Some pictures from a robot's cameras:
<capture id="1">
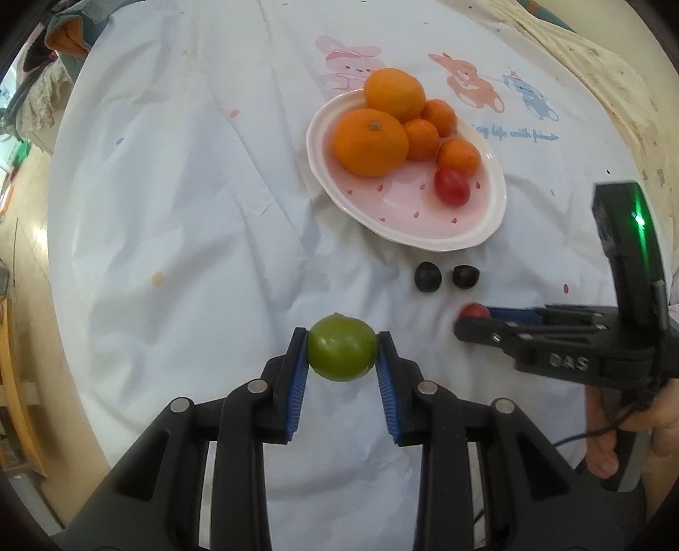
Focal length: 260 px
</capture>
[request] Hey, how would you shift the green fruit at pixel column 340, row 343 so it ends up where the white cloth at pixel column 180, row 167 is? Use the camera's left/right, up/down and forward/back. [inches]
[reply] Left: 5.2 inches / up: 4.6 inches / forward: 2.7 inches.
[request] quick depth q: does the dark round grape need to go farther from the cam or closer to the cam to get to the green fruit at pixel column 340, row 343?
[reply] Closer.
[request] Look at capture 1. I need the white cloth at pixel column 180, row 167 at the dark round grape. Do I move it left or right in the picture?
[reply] Right.
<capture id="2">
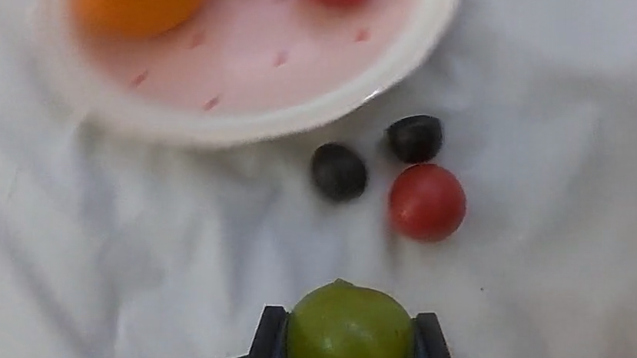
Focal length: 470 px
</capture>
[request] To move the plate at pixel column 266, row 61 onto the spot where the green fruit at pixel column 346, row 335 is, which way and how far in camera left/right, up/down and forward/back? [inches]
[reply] Right: 1.4 inches / down: 3.7 inches / back: 4.0 inches.
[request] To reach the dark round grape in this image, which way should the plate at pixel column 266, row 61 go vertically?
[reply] Down.
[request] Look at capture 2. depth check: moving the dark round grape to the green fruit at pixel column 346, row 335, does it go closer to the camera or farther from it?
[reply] Closer.
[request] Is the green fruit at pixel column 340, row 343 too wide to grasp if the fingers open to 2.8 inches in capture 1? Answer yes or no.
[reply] No.
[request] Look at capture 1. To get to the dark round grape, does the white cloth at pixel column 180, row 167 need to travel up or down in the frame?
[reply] Down.
